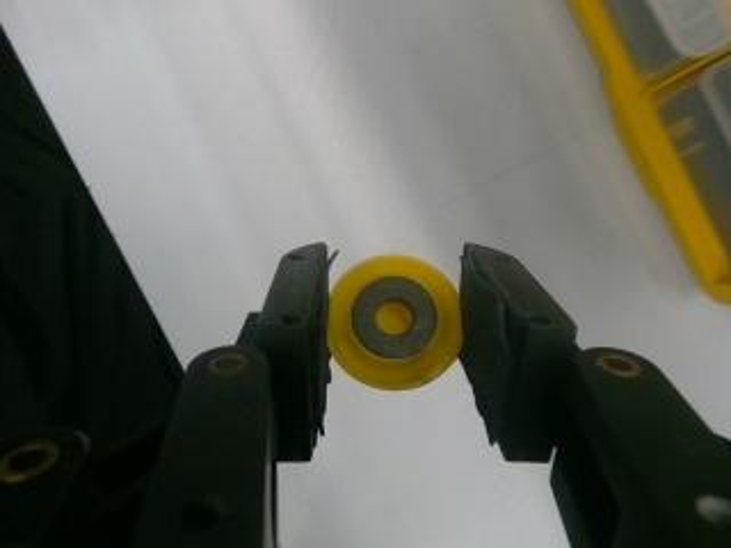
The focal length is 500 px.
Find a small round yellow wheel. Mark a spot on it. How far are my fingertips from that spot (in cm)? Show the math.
Where the fingertips would meet: at (394, 302), depth ≈ 11.2 cm
Small round yellow wheel: at (394, 339), depth ≈ 8.8 cm
Forward = object depth − fingertip depth = 8.8 − 11.2 = -2.4 cm
Right of the fingertips ≈ -0.2 cm
Down from the fingertips ≈ 0.5 cm
Straight-line distance = √(forward² + right² + down²) = √((-2.4)² + (-0.2)² + 0.5²) = 2.5 cm
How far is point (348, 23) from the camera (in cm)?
32.8
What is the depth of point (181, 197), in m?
0.343
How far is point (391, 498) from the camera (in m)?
0.355
